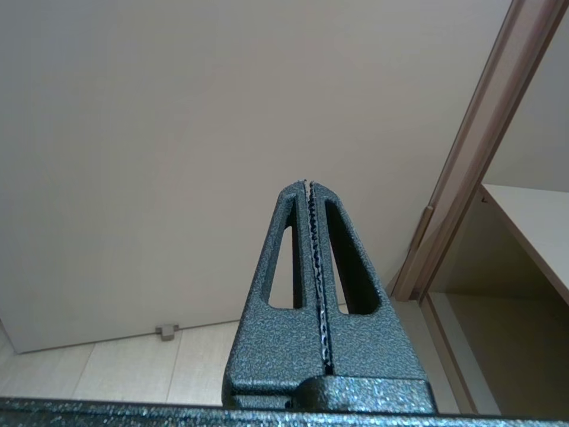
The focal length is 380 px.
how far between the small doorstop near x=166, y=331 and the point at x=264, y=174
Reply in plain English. The real-world distance between the small doorstop near x=166, y=331 and the point at x=264, y=174 is approximately 42.9 centimetres.
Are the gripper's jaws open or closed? The gripper's jaws are closed.
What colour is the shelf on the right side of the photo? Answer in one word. White
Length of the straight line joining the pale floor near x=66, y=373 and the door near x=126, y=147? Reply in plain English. Measured point to point, the pale floor near x=66, y=373 and the door near x=126, y=147 are 50.6 centimetres apart.
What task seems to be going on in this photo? No clear task is visible, as the gripper is not holding anything and is just in front of a large pale panel.
